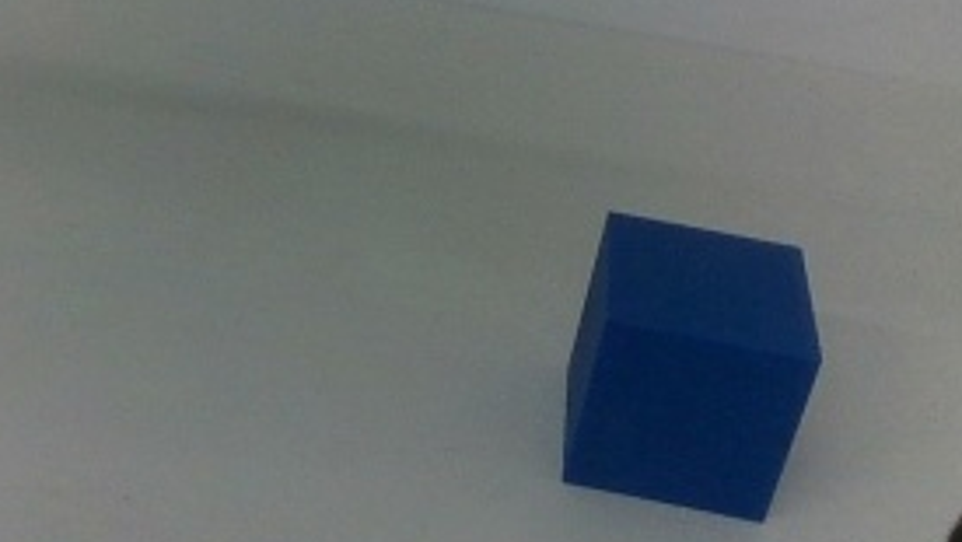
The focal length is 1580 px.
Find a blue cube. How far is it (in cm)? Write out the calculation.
Location: (697, 333)
Edges: (666, 503), (721, 236)
Size in pixels = √((721 − 666)² + (503 − 236)²) = 273 px
Actual size ≈ 6.7 cm
Depth = focal length × actual size ÷ size in pixels = 1580 × 6.7 ÷ 273 = 38.8 cm
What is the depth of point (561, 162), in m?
0.531
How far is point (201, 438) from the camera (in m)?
0.381
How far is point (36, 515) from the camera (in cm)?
35.0
